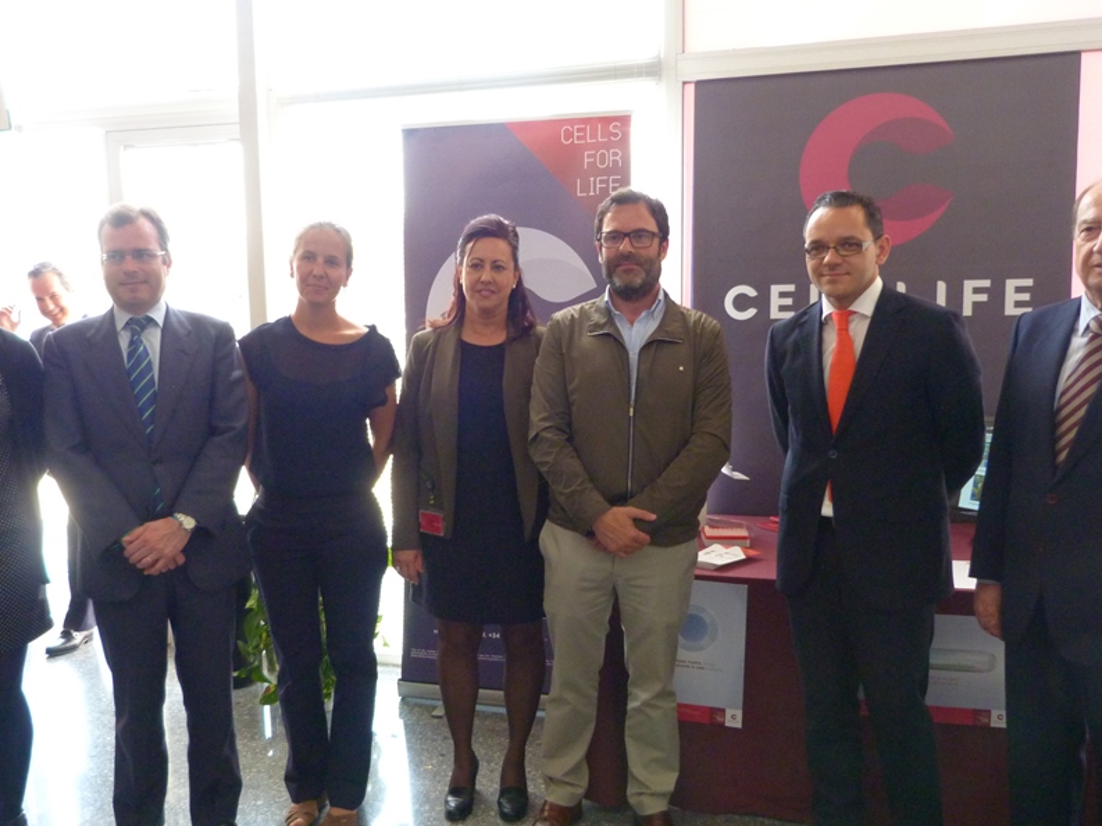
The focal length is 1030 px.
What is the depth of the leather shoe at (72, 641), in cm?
475.1
